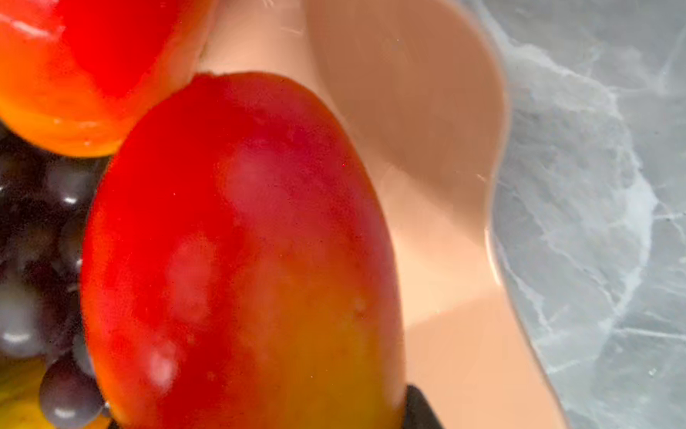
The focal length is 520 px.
Taking pixel (33, 150) as the closer one, how much farther is pixel (630, 374)?
approximately 79 mm

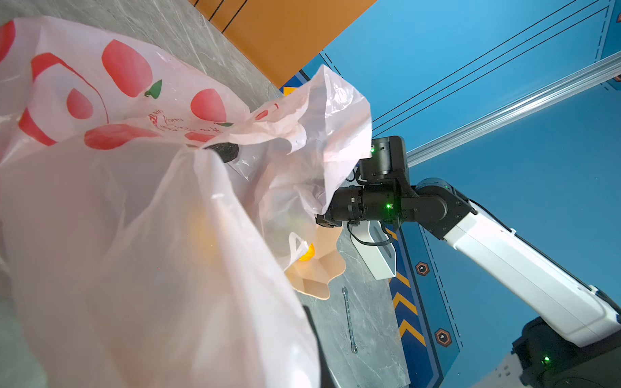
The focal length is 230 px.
Taking pixel (161, 7) as the closer one, how much farther is pixel (472, 18)?
approximately 195 mm

